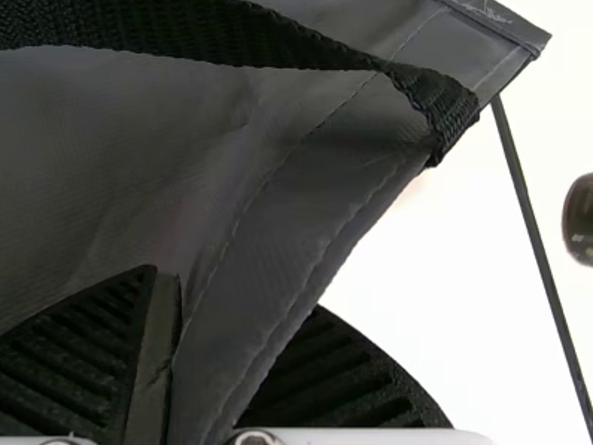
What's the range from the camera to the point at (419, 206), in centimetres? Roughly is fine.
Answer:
around 49 cm
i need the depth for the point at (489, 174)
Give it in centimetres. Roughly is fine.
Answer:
around 55 cm
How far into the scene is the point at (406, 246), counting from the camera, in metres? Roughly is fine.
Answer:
around 0.47 m
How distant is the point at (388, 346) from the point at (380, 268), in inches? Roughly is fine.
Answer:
around 2 in
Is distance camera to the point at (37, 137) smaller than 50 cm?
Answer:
yes
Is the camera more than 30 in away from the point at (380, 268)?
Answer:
no
